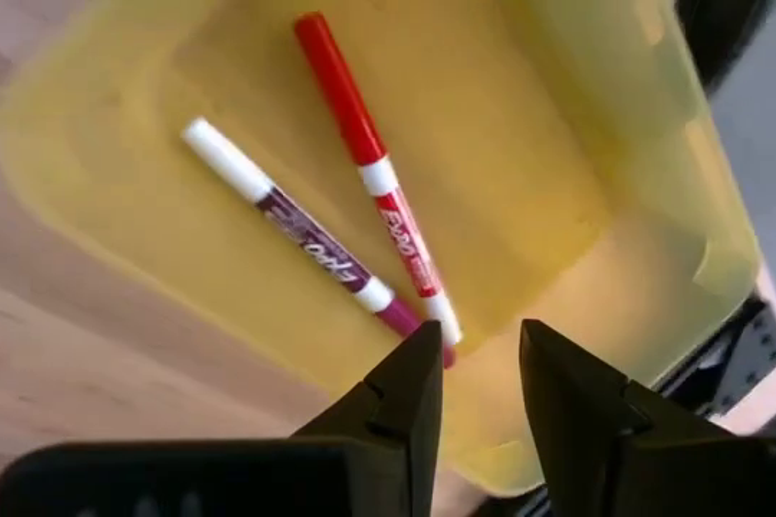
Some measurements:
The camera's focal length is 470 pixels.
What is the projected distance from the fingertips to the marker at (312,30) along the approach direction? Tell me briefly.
58 millimetres ahead.
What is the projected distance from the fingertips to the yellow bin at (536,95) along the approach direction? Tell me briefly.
98 millimetres ahead.
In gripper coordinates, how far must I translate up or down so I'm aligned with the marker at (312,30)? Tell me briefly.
Go 71 millimetres up.
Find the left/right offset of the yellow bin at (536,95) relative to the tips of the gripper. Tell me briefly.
28 millimetres right or so.
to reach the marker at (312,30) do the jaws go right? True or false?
false
